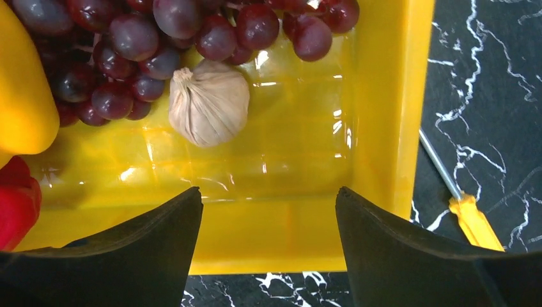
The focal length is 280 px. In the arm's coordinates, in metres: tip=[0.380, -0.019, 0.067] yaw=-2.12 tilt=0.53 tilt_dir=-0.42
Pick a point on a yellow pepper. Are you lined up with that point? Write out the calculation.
Yellow pepper: at (29, 114)
Spot straight below the gripper: (273, 159)
Offset right in the picture ~ -0.105 m
Offset up in the picture ~ 0.045 m
Picture right, in the arm's axes = (cos(yaw), sin(yaw)) = (cos(-2.12), sin(-2.12)) = (-0.522, -0.853)
Picture up, in the arm's axes = (-sin(yaw), cos(yaw)) = (0.853, -0.522)
Move = offset right * picture right + offset up * picture up = -0.105 * (-0.522, -0.853) + 0.045 * (0.853, -0.522) = (0.093, 0.066) m
Goal = tip + move = (0.380, -0.019) + (0.093, 0.066) = (0.473, 0.047) m
Length of the move = sqrt(0.093**2 + 0.066**2) = 0.114 m
Lined up (within 0.02 m)? 0.114 >= 0.02, so no
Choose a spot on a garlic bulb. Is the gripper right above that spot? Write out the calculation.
Garlic bulb: at (209, 96)
Spot straight below the gripper: (273, 159)
Offset right in the picture ~ -0.029 m
Offset up in the picture ~ 0.050 m
Picture right, in the arm's axes = (cos(yaw), sin(yaw)) = (cos(-2.12), sin(-2.12)) = (-0.522, -0.853)
Picture up, in the arm's axes = (-sin(yaw), cos(yaw)) = (0.853, -0.522)
Move = offset right * picture right + offset up * picture up = -0.029 * (-0.522, -0.853) + 0.050 * (0.853, -0.522) = (0.058, -0.001) m
Goal = tip + move = (0.380, -0.019) + (0.058, -0.001) = (0.438, -0.020) m
Length of the move = sqrt(0.058**2 + (-0.001)**2) = 0.058 m
Lined up (within 0.02 m)? 0.058 >= 0.02, so no
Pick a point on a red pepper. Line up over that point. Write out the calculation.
Red pepper: at (19, 185)
Spot straight below the gripper: (273, 159)
Offset right in the picture ~ -0.135 m
Offset up in the picture ~ 0.004 m
Picture right, in the arm's axes = (cos(yaw), sin(yaw)) = (cos(-2.12), sin(-2.12)) = (-0.522, -0.853)
Picture up, in the arm's axes = (-sin(yaw), cos(yaw)) = (0.853, -0.522)
Move = offset right * picture right + offset up * picture up = -0.135 * (-0.522, -0.853) + 0.004 * (0.853, -0.522) = (0.074, 0.113) m
Goal = tip + move = (0.380, -0.019) + (0.074, 0.113) = (0.454, 0.094) m
Length of the move = sqrt(0.074**2 + 0.113**2) = 0.135 m
Lined up already (within 0.02 m)? 0.135 >= 0.02, so no
